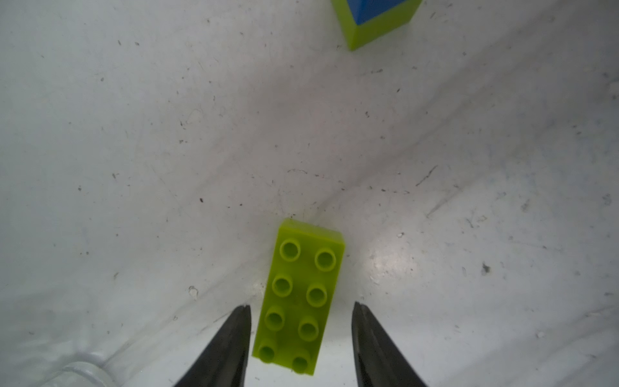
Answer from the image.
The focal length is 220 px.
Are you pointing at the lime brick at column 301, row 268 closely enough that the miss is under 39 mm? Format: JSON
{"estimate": true}
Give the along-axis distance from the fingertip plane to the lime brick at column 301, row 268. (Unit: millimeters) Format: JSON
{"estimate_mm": 10}
